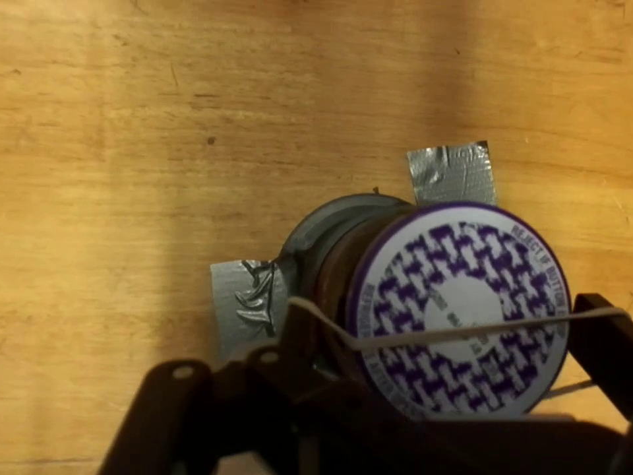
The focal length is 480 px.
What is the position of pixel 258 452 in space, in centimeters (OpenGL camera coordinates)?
(-1.4, -5.1, -11.6)

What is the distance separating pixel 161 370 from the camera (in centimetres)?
11.0

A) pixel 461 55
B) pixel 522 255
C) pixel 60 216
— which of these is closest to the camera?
pixel 522 255

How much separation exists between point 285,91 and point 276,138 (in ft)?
0.085

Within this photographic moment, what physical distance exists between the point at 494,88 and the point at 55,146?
236 mm

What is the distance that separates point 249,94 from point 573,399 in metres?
0.248

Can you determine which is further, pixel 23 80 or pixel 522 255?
pixel 23 80

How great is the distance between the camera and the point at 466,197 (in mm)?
267

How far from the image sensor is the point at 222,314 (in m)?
0.252

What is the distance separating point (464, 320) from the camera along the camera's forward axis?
118 mm

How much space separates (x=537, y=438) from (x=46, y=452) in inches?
9.51

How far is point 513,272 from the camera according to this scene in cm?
12.1

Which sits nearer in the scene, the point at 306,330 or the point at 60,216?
the point at 306,330

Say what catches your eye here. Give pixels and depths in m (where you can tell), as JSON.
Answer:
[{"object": "jar", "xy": [463, 264], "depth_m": 0.119}, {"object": "tan rubber band", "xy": [457, 336]}]

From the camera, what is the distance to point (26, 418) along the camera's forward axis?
24.4 centimetres

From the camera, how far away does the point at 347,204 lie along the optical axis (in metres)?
0.258

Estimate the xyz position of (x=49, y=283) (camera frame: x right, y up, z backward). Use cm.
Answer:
(-13.0, -2.3, -24.9)

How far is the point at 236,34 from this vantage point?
261 millimetres
